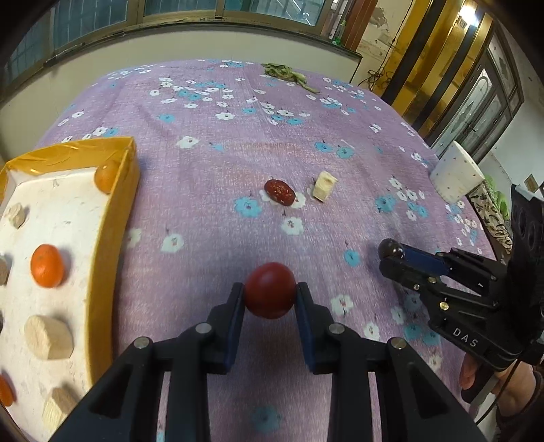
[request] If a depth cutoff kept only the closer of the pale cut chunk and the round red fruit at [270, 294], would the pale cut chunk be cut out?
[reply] yes
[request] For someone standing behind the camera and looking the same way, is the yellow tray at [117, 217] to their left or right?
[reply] left
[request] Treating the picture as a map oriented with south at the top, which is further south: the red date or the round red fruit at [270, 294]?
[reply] the red date
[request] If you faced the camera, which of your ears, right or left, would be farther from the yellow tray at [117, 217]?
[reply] left
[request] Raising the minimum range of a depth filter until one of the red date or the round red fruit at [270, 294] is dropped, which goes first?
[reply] the round red fruit
